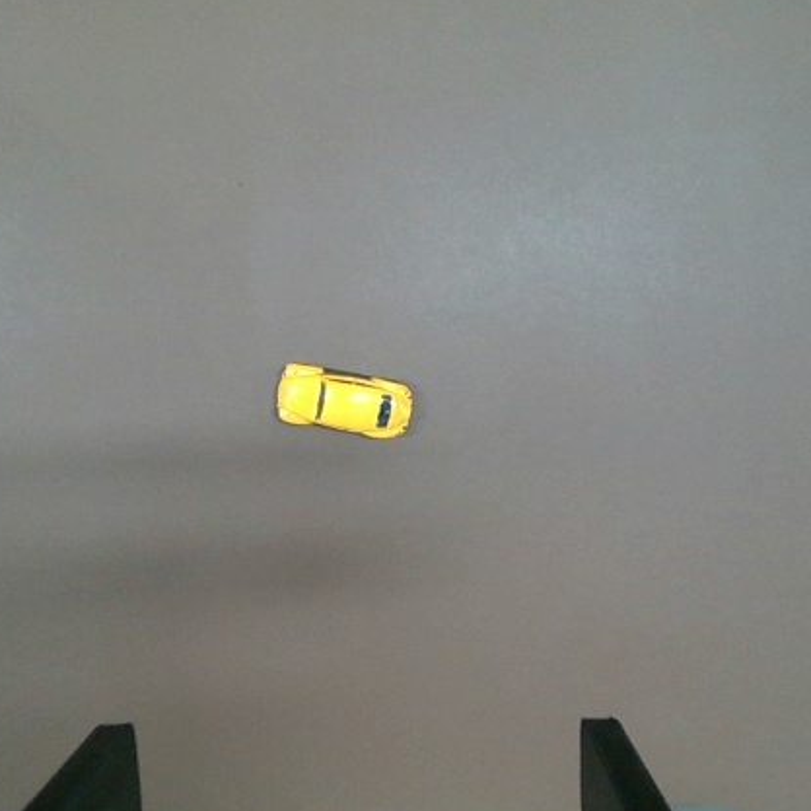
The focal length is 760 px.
Question: Give the lateral move that would center the gripper on the car at (345, 401). Use a full sentence.
Answer: The lateral move that lines the hand up with the car at (345, 401) is 3.5 centimetres left.

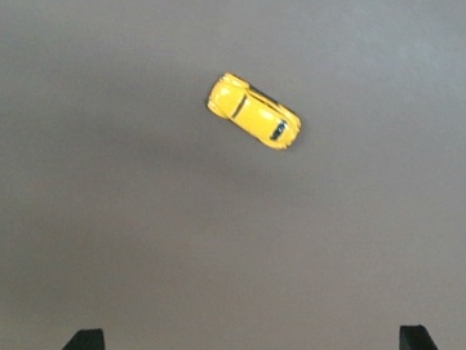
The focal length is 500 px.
Question: Give the lateral move that would center the gripper on the car at (253, 111). Use a full sentence.
Answer: The lateral move that lines the hand up with the car at (253, 111) is 2.1 centimetres left.

